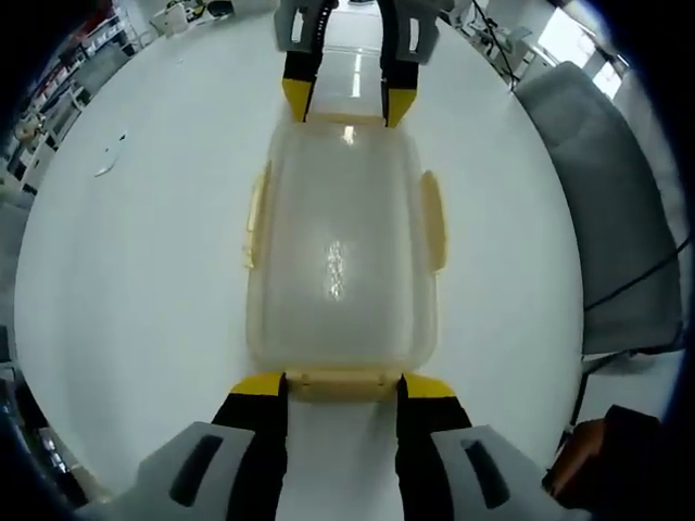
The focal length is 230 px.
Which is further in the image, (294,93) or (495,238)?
(495,238)

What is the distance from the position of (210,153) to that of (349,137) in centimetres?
11.9

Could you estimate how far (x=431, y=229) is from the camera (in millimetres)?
142

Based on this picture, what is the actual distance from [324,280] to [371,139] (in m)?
0.112

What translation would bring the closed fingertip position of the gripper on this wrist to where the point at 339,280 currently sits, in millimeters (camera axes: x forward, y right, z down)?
(2, 0, -44)

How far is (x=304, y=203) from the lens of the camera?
0.443 feet

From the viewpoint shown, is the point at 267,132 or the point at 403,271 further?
the point at 267,132

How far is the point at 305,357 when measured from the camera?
0.383 ft

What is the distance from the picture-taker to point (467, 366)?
132 mm

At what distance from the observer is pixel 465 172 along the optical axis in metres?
0.166

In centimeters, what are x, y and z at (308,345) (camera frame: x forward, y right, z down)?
(11.8, -1.9, 4.1)

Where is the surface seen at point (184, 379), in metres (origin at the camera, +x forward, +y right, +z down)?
(0.116, -0.111, 0.076)

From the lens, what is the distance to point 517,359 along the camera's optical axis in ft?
0.440

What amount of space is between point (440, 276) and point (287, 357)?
0.352 ft

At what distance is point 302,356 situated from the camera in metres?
0.117

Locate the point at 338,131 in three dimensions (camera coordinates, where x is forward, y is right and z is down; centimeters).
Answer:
(15.3, -0.5, -10.4)

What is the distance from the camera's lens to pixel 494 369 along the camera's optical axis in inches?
5.19

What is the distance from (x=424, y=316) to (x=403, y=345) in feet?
0.069

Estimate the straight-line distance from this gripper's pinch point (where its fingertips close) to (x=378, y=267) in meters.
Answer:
0.056

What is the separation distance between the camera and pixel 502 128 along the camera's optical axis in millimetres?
191

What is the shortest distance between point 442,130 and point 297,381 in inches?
9.18

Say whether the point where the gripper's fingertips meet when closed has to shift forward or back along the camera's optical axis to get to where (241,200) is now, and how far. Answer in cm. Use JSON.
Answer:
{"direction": "forward", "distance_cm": 2.2}

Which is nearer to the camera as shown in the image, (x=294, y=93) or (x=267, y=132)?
(x=294, y=93)

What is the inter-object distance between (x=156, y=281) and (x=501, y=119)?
1.319 ft

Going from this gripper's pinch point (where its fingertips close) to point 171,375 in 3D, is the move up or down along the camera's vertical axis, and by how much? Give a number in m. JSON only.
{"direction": "down", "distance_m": 0.025}
